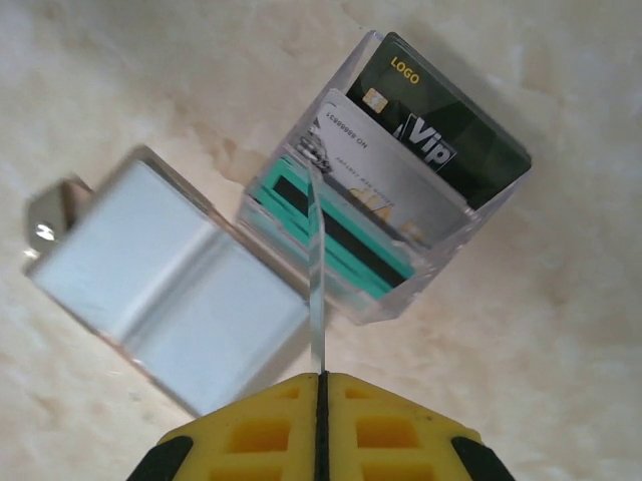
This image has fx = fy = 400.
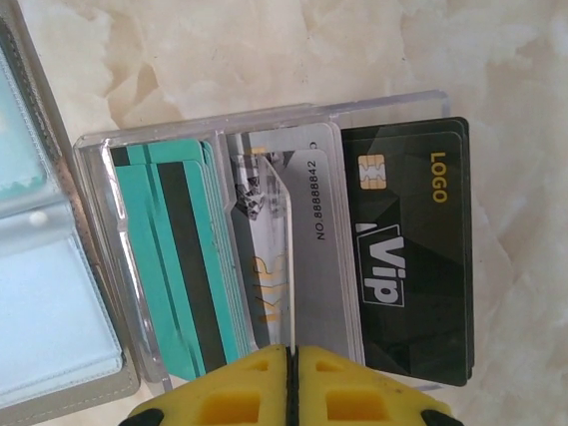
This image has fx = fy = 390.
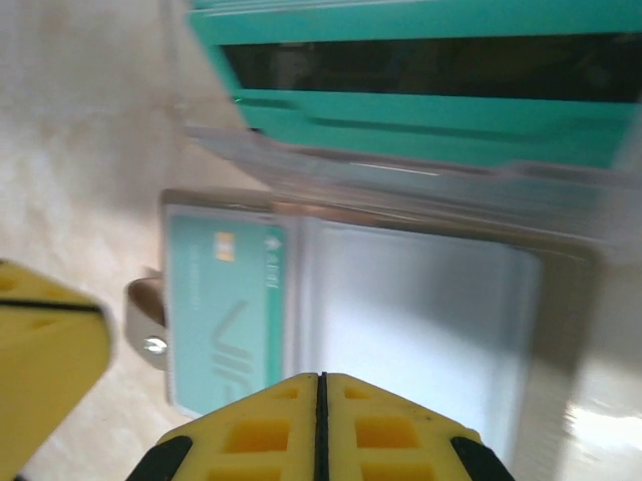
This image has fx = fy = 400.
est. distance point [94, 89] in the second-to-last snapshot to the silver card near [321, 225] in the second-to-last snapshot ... 0.100 metres
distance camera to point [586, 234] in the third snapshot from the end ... 0.257 metres
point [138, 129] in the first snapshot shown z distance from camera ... 0.239 metres
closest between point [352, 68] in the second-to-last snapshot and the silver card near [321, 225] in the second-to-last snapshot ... The silver card near [321, 225] in the second-to-last snapshot
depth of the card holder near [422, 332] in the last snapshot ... 0.116 metres
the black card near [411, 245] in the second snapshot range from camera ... 0.124 metres
